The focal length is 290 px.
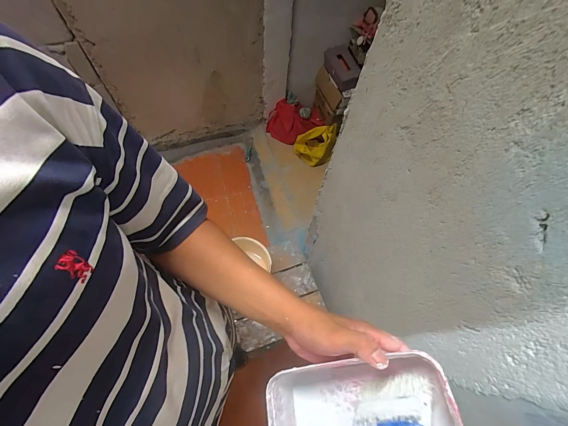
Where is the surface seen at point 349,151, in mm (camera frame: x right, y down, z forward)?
(182, -169, 788)

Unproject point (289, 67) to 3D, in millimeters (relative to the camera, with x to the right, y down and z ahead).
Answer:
(31, -791, 1574)

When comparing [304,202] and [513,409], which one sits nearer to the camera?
[513,409]

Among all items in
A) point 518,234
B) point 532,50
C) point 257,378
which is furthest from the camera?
point 257,378

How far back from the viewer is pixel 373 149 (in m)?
0.663

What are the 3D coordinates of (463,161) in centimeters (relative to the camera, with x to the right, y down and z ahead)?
(27.2, -7.7, 43.0)

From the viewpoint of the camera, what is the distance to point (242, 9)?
1.262m

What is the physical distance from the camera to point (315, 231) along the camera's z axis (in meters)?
1.242

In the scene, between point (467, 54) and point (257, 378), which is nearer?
point (467, 54)

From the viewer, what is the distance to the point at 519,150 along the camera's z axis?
0.350m

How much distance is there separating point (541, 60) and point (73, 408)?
52.9 cm

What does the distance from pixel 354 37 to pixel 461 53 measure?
1261mm

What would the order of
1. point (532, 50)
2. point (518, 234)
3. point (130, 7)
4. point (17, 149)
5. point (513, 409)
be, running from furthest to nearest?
point (130, 7), point (513, 409), point (518, 234), point (532, 50), point (17, 149)

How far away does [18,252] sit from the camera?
166 mm

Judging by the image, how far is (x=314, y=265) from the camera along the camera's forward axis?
1312 mm

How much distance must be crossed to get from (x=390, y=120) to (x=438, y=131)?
132 millimetres

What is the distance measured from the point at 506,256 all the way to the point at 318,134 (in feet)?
4.571

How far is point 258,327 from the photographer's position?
88.7cm

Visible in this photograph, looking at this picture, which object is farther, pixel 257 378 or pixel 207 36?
pixel 207 36

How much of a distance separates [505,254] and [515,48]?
0.862ft

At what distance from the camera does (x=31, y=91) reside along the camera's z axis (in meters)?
0.189

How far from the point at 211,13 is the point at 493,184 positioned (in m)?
1.469

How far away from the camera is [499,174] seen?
38.1 cm
